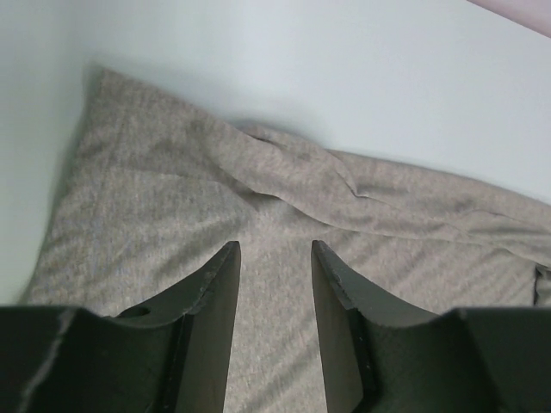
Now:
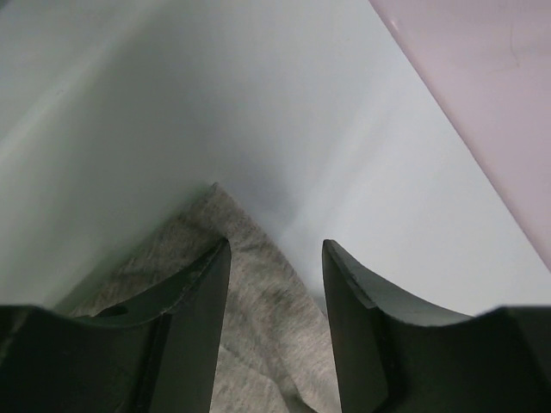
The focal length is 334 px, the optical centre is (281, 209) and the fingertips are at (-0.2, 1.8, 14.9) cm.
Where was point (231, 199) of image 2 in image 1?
[132, 79]
